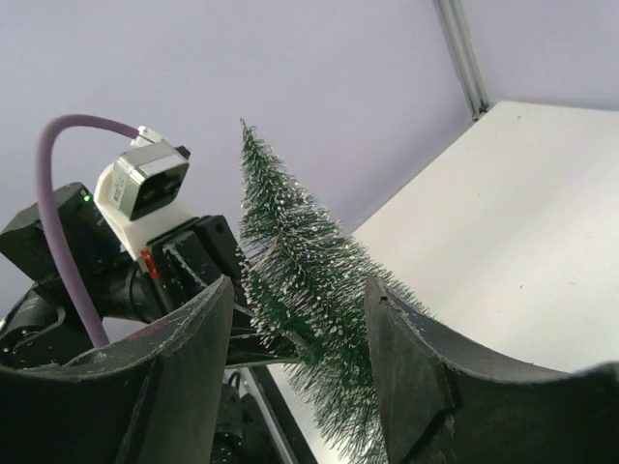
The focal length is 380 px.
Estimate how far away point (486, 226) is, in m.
0.590
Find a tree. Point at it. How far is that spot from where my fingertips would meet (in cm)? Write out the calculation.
Where the fingertips would meet: pixel (299, 286), depth: about 14.9 cm
Tree: pixel (306, 273), depth: about 22.2 cm
Forward = object depth - fingertip depth = 22.2 - 14.9 = 7.3 cm
Right of the fingertips: about 0.2 cm
Down from the fingertips: about 0.2 cm
Distance = sqrt(forward^2 + right^2 + down^2) = sqrt(7.3^2 + 0.2^2 + 0.2^2) = 7.3 cm
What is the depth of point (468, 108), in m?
0.857
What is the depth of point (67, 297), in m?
0.295
